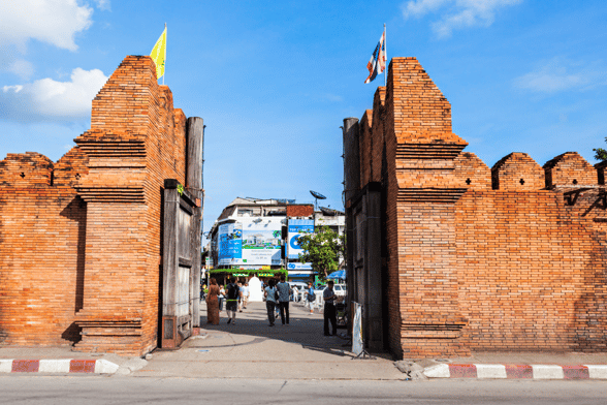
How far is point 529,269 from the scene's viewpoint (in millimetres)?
11049

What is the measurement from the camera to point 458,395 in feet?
25.5

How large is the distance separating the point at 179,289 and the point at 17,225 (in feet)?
12.0

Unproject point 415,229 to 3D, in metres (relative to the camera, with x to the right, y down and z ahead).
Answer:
(2.07, 0.50, 10.40)

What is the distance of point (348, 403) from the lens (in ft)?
23.4

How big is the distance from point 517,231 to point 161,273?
287 inches

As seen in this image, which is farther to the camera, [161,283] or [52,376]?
[161,283]

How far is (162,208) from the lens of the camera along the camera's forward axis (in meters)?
11.8

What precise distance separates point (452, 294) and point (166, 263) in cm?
571

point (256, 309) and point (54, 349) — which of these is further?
point (256, 309)

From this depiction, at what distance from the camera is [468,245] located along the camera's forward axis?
11.0 m

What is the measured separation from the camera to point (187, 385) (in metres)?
8.25

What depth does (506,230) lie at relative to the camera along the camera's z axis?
1108 centimetres

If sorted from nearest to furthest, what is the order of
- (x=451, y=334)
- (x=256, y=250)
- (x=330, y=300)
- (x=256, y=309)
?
(x=451, y=334) → (x=330, y=300) → (x=256, y=309) → (x=256, y=250)

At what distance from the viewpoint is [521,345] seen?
10.9m

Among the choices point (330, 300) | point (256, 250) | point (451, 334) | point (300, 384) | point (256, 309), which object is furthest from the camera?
point (256, 250)

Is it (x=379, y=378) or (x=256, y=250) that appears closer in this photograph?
(x=379, y=378)

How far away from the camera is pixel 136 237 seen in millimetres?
10205

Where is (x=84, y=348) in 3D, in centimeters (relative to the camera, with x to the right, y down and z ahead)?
(-398, 265, 989)

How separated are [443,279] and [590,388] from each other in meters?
2.80

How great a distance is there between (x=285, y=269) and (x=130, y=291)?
173 ft

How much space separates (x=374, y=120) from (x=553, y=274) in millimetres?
4994

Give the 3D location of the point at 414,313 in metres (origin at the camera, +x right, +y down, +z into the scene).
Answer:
(1.99, 1.99, 10.17)
